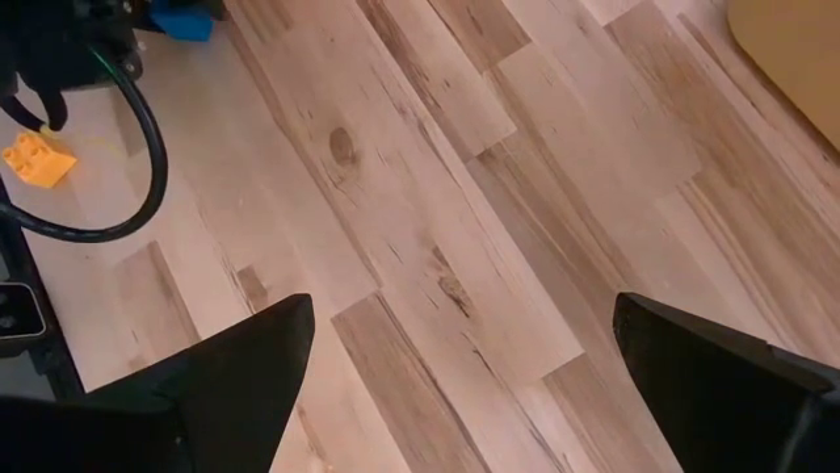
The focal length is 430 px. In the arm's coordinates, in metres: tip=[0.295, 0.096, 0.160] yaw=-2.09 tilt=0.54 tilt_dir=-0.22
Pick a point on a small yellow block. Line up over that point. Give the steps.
Small yellow block: pixel (40, 158)
Spot straight below the gripper: (491, 307)
Offset right in the image: about -0.333 m
Offset up in the image: about 0.109 m
Image right, in the arm's axes = (cos(yaw), sin(yaw)) = (cos(-2.09), sin(-2.09)) = (-0.496, -0.868)
Image up, in the arm's axes = (-sin(yaw), cos(yaw)) = (0.868, -0.496)
Move = offset right * image right + offset up * image up = -0.333 * (-0.496, -0.868) + 0.109 * (0.868, -0.496) = (0.260, 0.235) m
Goal = tip + move = (0.295, 0.096) + (0.260, 0.235) = (0.555, 0.331) m
Distance to move = sqrt(0.260^2 + 0.235^2) = 0.350 m
Lined up before moving (within 0.02 m)? 0.350 >= 0.02, so no
